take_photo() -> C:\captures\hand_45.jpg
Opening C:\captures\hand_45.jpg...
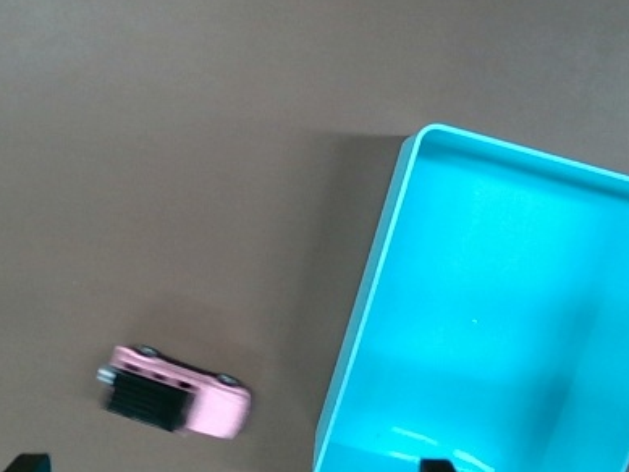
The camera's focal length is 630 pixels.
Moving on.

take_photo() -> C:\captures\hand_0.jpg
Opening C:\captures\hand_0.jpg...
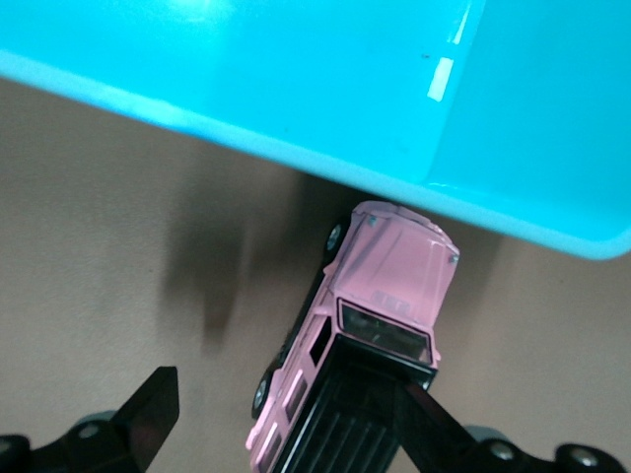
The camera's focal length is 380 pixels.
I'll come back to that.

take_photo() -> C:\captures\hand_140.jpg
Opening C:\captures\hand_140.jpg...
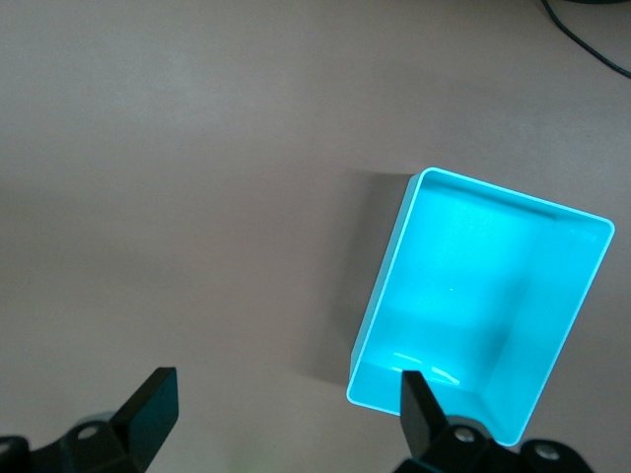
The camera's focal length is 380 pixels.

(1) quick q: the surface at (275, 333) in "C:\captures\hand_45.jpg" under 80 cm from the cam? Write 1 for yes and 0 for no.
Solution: 1
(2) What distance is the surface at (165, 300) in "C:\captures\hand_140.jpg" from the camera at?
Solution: 59.7 cm
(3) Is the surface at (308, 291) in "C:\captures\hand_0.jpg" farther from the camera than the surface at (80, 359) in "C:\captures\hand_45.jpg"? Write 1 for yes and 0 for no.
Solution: 0
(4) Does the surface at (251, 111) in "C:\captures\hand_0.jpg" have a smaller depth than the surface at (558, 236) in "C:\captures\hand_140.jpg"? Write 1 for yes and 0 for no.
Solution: 1
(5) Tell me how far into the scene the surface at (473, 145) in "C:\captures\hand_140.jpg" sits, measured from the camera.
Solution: 53.2 cm
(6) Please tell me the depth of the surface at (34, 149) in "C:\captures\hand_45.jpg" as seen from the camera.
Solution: 54.5 cm
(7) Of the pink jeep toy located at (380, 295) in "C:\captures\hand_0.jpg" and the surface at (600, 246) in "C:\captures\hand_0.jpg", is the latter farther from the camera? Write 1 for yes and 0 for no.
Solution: 0
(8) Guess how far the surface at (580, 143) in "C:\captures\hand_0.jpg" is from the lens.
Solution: 9.8 cm
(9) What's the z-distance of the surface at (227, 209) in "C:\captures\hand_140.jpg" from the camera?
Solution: 56.4 cm
